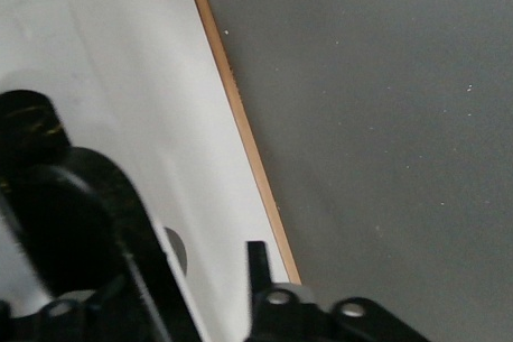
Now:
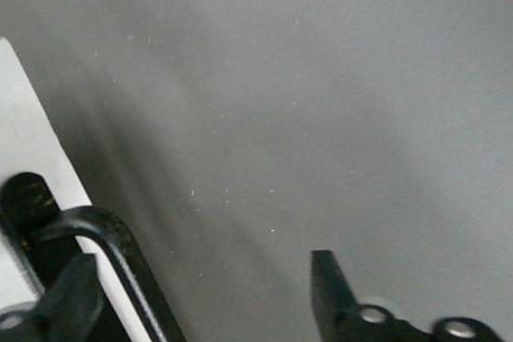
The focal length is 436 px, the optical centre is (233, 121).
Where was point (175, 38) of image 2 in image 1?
out of view
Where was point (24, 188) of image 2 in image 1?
moved
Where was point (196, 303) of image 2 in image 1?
[431, 238]
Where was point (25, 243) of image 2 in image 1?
moved
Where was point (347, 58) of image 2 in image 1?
out of view
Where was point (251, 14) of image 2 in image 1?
out of view
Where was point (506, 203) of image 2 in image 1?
out of view
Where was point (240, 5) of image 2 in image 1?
out of view
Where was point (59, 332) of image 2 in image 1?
on the gripper
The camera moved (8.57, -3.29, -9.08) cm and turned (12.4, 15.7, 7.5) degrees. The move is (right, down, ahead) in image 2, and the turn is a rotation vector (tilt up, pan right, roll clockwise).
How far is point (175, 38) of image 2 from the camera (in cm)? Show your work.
Same point in image 1: out of view, so can't triangulate
Depth by eye ≈ 28.8 cm
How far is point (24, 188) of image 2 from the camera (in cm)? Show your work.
Same point in image 1: it moved, so can't triangulate
Depth by eye ≈ 16.6 cm
